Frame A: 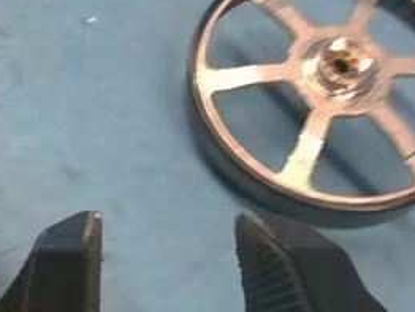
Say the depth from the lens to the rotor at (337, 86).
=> 7.2 inches
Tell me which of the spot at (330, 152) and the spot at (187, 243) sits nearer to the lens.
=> the spot at (187, 243)
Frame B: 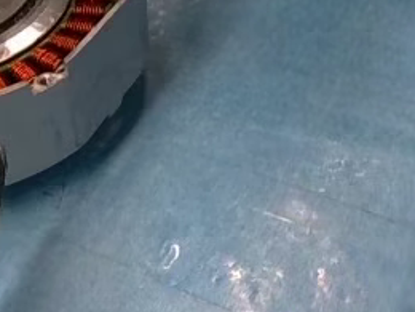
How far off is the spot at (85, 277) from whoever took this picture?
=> 4.9 inches
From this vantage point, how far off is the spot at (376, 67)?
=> 6.7 inches
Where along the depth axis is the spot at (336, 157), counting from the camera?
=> 5.9 inches
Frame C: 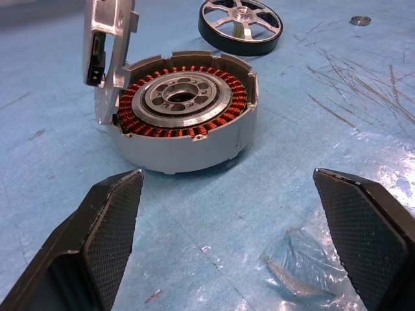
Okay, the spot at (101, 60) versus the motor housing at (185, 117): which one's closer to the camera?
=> the spot at (101, 60)
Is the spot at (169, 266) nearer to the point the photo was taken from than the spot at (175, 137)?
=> yes
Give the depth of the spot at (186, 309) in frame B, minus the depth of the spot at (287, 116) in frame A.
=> -3.5 inches
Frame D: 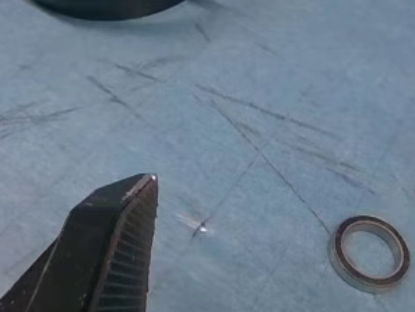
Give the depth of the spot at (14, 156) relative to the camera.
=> 5.8 inches
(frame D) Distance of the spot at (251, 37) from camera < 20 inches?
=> yes
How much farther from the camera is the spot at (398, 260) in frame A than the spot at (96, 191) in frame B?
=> 2.0 inches
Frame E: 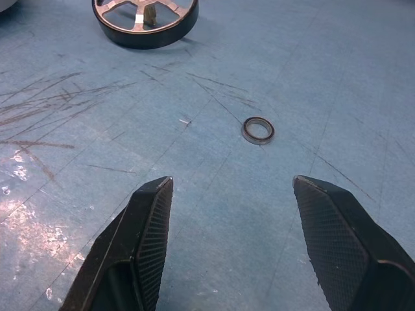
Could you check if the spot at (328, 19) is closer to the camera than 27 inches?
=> yes
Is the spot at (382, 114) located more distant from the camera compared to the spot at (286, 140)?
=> yes
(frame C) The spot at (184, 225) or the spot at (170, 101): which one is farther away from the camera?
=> the spot at (170, 101)
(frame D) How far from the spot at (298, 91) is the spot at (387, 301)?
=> 2.8 inches
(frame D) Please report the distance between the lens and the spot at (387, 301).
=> 5.4 inches
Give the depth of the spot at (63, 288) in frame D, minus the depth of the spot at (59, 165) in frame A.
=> -3.8 inches
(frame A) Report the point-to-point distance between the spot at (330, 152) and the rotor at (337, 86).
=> 1.3 inches
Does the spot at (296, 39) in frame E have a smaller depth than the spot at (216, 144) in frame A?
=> no
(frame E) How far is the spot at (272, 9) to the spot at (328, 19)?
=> 2.5 inches
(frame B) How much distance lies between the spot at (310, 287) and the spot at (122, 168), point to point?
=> 1.9 inches
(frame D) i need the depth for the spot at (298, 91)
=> 7.0 inches
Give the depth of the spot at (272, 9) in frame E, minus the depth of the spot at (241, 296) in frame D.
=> 5.7 inches
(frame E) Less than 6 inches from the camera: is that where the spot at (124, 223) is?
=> yes
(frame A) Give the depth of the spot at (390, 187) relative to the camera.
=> 8.4 inches
